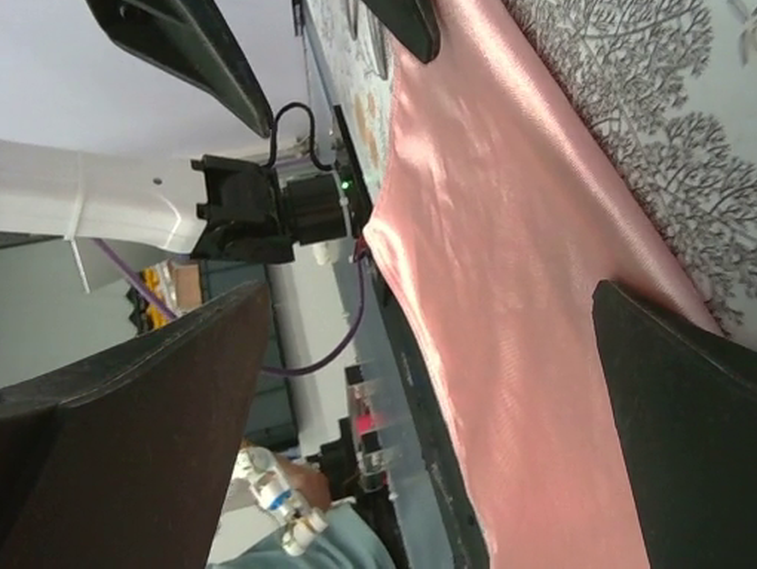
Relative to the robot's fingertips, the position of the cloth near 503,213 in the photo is higher.
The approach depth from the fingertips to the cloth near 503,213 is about 2.0 inches.
